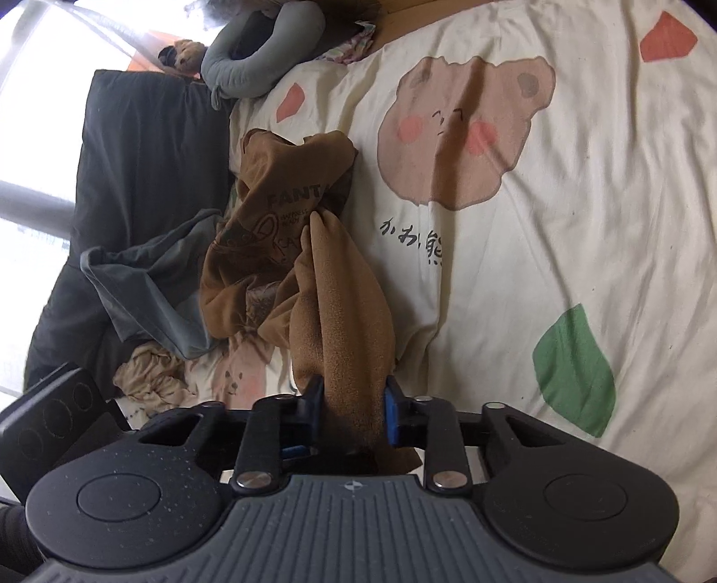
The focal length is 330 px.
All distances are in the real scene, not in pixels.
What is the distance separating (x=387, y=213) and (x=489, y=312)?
152 millimetres

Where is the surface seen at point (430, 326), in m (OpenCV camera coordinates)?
(0.058, 0.017, 0.251)

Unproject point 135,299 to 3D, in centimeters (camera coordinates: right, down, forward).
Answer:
(-42.2, -1.0, 54.3)

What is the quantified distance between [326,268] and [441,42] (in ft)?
1.181

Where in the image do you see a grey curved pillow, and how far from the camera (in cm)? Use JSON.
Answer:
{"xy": [260, 50], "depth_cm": 47.7}

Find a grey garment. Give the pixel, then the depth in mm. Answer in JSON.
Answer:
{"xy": [148, 278], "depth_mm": 560}

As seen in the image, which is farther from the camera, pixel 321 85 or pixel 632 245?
pixel 321 85

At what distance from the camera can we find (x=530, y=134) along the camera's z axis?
0.700ft

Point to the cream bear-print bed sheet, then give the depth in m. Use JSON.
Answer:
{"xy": [560, 202], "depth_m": 0.189}

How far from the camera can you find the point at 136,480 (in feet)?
0.158

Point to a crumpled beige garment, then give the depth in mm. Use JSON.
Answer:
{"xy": [153, 372], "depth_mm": 667}

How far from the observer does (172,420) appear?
77 mm

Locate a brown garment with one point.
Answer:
(287, 233)

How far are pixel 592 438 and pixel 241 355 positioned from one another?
0.463 metres

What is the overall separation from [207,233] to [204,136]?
0.234 metres

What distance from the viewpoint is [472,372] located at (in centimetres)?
21.8

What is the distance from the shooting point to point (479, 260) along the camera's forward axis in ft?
0.765

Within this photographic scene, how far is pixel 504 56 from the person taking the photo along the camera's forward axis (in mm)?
239

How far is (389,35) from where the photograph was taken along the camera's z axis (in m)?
0.453

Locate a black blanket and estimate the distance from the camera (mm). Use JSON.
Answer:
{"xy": [148, 148], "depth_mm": 590}

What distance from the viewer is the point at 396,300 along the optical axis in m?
0.284

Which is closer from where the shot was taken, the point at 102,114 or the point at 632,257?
the point at 632,257

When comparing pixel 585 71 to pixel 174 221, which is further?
pixel 174 221
